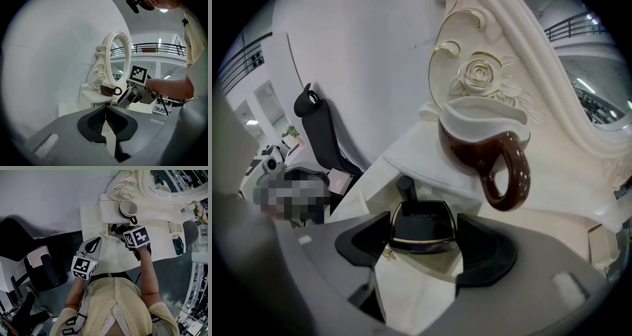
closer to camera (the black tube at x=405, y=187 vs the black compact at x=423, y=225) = the black compact
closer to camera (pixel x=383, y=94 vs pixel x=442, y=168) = pixel x=442, y=168
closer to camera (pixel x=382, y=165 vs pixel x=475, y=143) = pixel x=475, y=143
